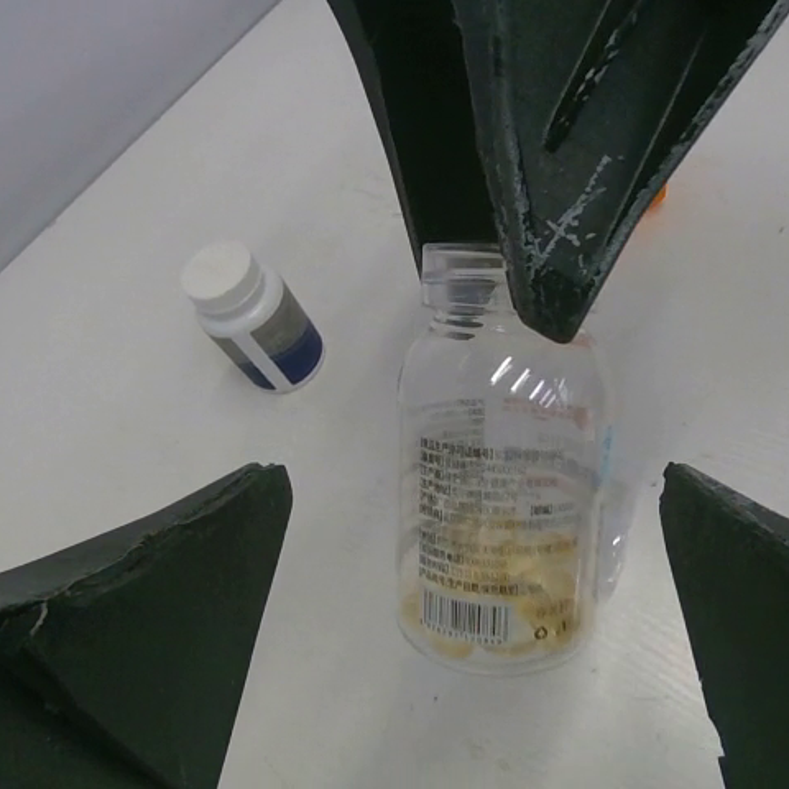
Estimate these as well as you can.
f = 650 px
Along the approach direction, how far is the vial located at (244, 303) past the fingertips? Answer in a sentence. Projected onto the approach axis, the distance from the fingertips to the vial located at (244, 303) comes to 16.6 centimetres.
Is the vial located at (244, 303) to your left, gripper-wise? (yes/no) Yes.
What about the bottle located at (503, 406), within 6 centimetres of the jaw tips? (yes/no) Yes.
